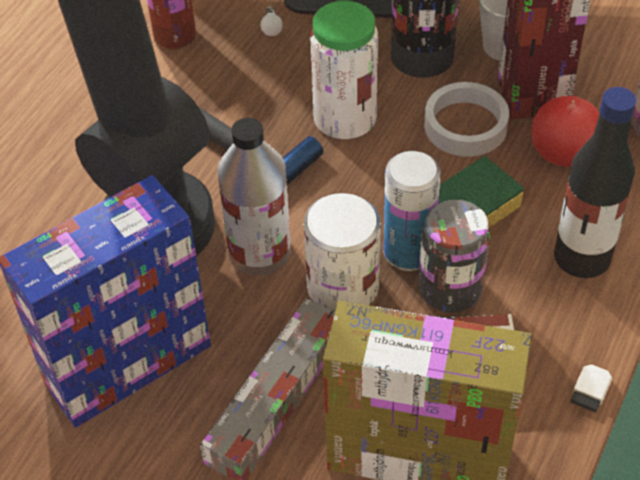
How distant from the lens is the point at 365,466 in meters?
1.12

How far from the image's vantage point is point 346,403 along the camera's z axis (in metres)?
1.04

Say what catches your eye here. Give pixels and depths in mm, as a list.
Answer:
- jar [453,255]: 1173 mm

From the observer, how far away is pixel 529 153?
1378 millimetres

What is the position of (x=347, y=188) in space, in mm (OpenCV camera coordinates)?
(30, -57, 1353)

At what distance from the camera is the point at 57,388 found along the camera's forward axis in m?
1.14

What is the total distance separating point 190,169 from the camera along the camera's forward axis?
4.513ft

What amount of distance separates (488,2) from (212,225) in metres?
0.44

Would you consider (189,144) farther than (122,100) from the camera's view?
Yes

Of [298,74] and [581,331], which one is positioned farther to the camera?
[298,74]

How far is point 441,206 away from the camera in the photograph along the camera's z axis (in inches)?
46.88

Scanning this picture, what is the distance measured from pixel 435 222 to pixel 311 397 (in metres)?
0.21

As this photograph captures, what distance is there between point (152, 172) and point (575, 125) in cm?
45.8

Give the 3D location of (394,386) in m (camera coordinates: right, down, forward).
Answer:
(0.061, 0.119, 0.999)

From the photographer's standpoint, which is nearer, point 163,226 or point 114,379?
point 163,226

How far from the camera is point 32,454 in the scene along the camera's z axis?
3.792ft

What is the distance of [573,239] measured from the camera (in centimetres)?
123.0

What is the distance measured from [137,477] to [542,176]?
55.2 cm
